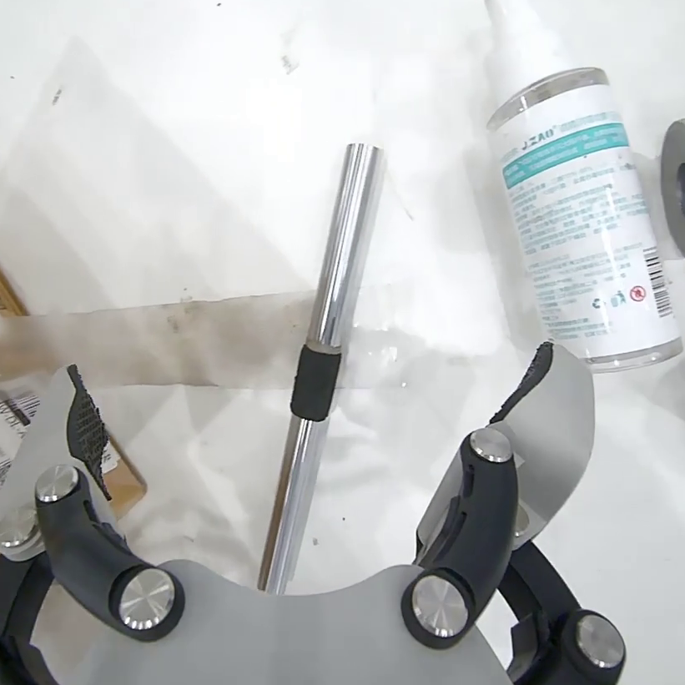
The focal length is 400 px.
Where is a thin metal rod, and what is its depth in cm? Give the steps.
Location: (343, 253)
Edge pixels: (298, 362), (339, 371)
Size in pixels = sqrt((339 - 298)**2 + (371 - 362)**2) = 42 px
Actual size ~ 1.9 cm
Distance = focal length * actual size / size in pixels = 400 * 1.9 / 42 = 18.1 cm
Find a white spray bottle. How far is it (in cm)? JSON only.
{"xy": [581, 235], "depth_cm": 12.1}
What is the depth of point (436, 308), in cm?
17.7
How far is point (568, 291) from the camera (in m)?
0.126
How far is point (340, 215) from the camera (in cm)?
18.8
